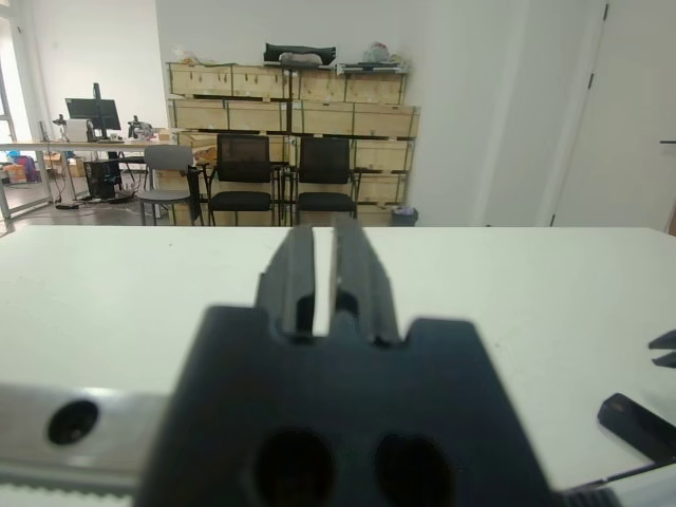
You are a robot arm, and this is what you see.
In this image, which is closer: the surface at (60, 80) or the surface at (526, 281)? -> I'd say the surface at (526, 281).
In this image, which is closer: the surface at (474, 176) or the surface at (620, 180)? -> I'd say the surface at (620, 180).
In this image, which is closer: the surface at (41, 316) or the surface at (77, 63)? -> I'd say the surface at (41, 316).
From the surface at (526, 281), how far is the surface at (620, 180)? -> 2.00 m or so.
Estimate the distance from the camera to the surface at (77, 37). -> 3.88 m.
